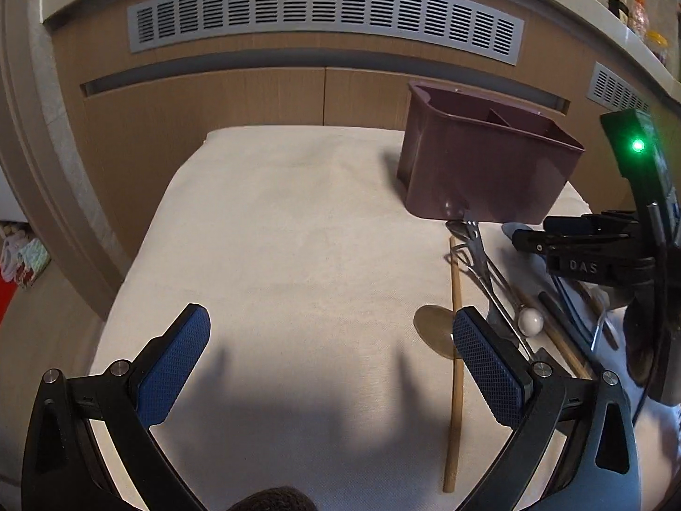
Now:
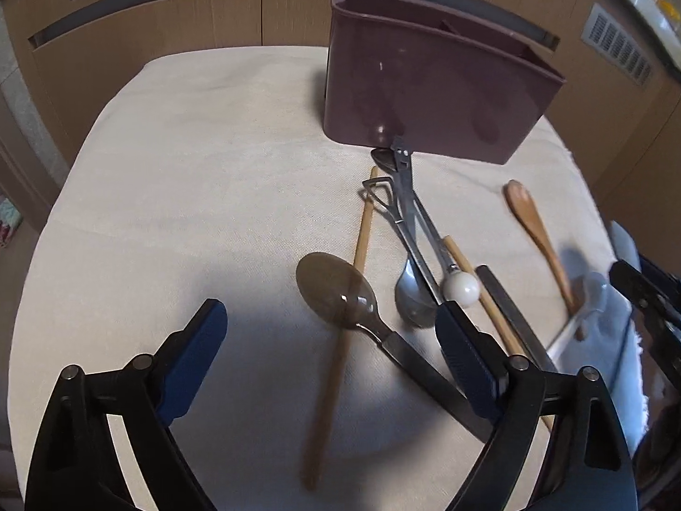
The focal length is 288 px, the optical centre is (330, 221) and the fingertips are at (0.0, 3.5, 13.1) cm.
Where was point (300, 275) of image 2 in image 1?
[417, 324]
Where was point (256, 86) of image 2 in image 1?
[337, 165]
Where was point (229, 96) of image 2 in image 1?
[315, 175]
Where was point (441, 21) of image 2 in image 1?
[489, 109]
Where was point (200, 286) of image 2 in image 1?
[332, 338]
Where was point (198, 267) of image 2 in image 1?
[327, 323]
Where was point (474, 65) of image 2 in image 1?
[522, 149]
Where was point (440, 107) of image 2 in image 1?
[496, 184]
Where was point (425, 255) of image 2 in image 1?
[501, 300]
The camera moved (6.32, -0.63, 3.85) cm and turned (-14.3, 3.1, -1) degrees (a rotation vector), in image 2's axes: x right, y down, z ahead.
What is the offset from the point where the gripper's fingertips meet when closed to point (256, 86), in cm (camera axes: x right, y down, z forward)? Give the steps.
In image 1: (337, 165)
Lens distortion: too large to triangulate
Depth by eye ~ 25.4 cm
Right of the camera ~ -7.2 cm
Down from the camera ~ -13.3 cm
From the fingertips = (right, down, depth) - fingertips = (-7.2, -13.3, 25.4) - (0.0, 3.5, 13.1) = (-7.2, -16.8, 12.3) cm
If I closed now, would that point be between the fingertips? no
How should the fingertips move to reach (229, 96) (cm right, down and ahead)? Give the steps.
In image 1: (315, 175)
Lens distortion: too large to triangulate
Depth by eye ~ 24.1 cm
Right of the camera ~ -9.5 cm
Down from the camera ~ -11.7 cm
From the fingertips = (right, down, depth) - fingertips = (-9.5, -11.7, 24.1) - (0.0, 3.5, 13.1) = (-9.5, -15.2, 11.0) cm
If I closed now, would that point be between the fingertips? no
